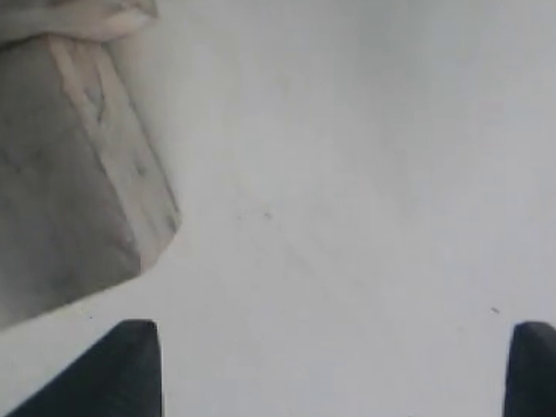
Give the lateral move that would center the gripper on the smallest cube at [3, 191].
Close to 1.8 inches to the left.
